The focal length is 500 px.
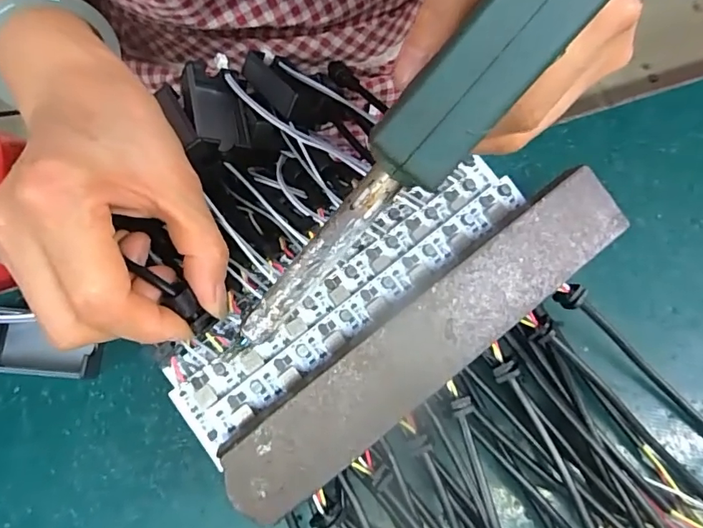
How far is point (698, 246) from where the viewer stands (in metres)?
0.278

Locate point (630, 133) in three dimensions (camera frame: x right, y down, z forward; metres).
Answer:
(0.156, -0.074, 0.295)

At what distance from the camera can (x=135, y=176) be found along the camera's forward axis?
186 mm

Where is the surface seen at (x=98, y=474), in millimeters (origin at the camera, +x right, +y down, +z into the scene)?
(-117, 96, 226)

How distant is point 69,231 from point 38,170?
2.2cm

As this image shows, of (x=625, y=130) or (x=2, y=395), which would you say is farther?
(x=625, y=130)

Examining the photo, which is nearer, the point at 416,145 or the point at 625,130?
the point at 416,145

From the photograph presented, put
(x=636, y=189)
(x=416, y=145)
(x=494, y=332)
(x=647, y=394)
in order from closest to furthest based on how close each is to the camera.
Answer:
(x=416, y=145)
(x=494, y=332)
(x=647, y=394)
(x=636, y=189)

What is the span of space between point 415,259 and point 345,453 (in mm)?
89

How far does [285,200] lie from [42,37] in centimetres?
13.3

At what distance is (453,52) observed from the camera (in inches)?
5.66

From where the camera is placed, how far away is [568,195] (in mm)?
228

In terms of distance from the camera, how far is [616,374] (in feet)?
0.846

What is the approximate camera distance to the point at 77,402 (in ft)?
0.762

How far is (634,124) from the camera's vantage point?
298 mm

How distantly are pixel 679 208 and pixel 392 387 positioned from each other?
7.68 inches

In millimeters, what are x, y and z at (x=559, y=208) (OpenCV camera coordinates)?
(90, -25, 227)

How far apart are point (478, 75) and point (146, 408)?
0.203 m

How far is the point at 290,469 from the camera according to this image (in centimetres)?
19.1

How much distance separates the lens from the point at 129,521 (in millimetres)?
222

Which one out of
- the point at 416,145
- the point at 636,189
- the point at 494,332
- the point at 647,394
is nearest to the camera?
the point at 416,145

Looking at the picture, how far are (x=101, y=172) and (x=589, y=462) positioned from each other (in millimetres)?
231

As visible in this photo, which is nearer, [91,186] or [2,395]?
[91,186]
